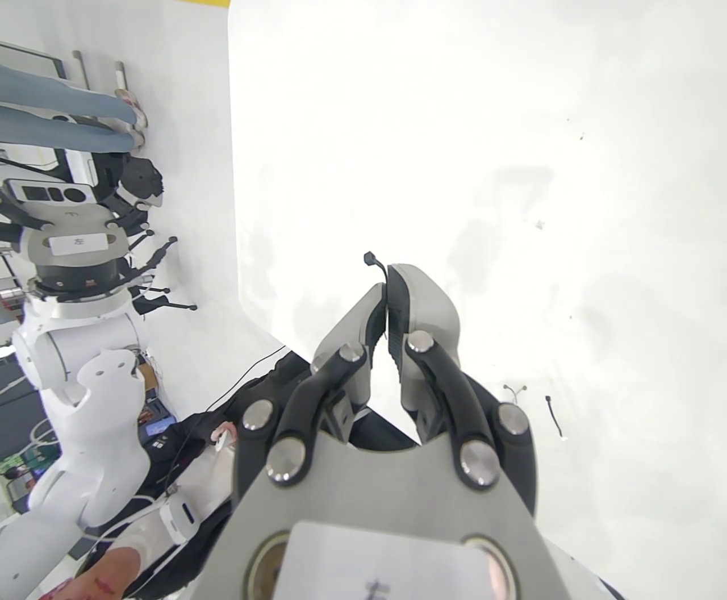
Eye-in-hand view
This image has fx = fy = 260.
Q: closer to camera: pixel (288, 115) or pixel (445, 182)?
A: Pixel (445, 182).
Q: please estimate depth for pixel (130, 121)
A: 1843 mm.
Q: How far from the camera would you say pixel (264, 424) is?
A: 67 mm.
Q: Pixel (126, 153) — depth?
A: 2028 mm.
